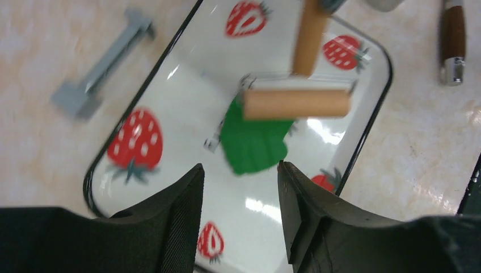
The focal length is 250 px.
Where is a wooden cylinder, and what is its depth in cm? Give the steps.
Location: (278, 104)
Endpoints: (244, 104), (350, 104)
Apparent size = 350 - 244 = 106 px
Real size ~ 10.5 cm
Distance = focal length * real size / apparent size = 250 * 10.5 / 106 = 24.8 cm
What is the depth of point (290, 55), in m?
0.322
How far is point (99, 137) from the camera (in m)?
0.284
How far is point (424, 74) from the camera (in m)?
0.345
